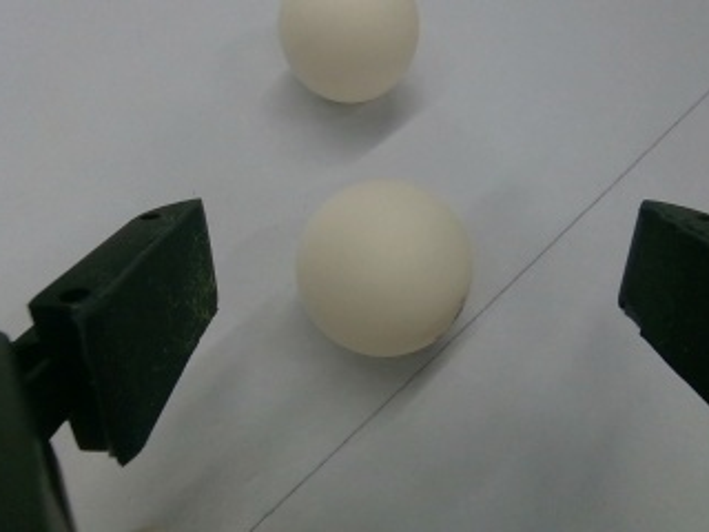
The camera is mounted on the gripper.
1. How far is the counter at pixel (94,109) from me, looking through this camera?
14.9 cm
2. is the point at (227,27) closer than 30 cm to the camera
Yes
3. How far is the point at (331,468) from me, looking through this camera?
11.2 cm
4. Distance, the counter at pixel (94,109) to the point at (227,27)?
5.0 cm
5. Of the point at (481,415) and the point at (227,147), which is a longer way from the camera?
The point at (227,147)
